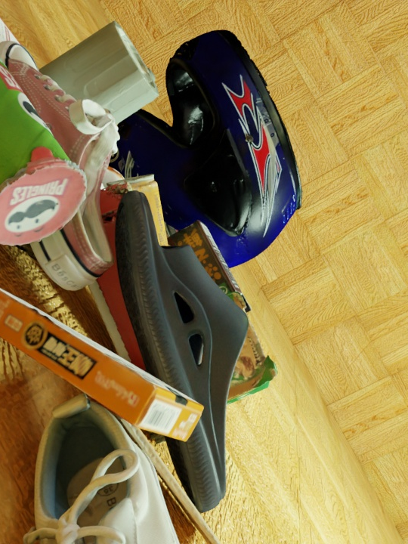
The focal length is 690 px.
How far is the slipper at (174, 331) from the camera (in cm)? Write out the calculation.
Edges: (129, 191), (222, 498)
Actual size parallel to the image plane ≈ 25.9 cm
Size in the image = √((222 − 129)² + (498 − 191)²) = 321 px
Depth = focal length × actual size / size in the image = 690 × 25.9 / 321 = 55.7 cm
